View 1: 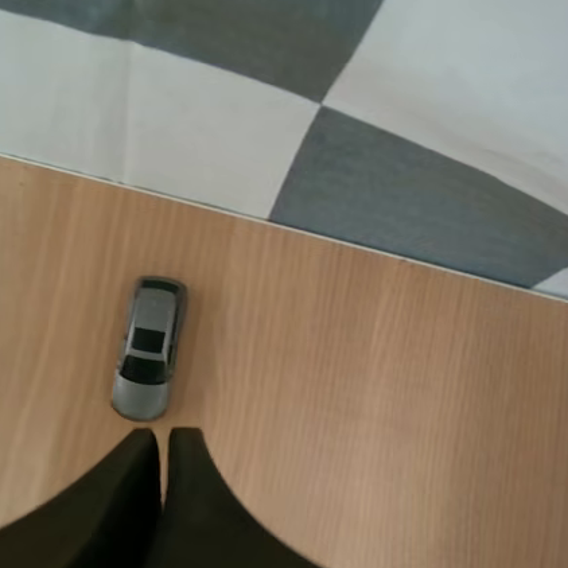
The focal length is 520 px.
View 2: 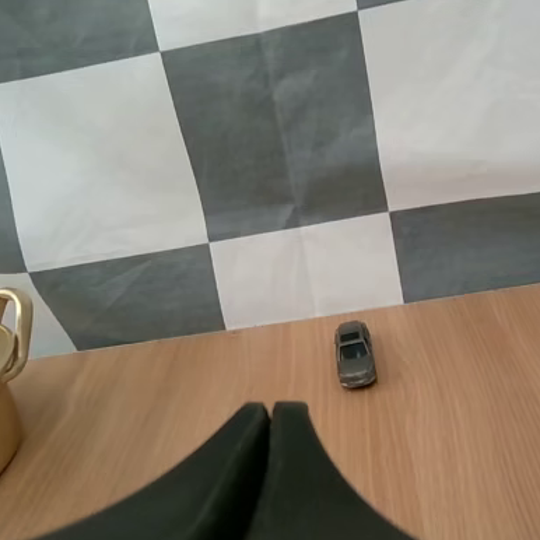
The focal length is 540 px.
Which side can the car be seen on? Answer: Right.
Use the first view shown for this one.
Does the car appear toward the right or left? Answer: Left.
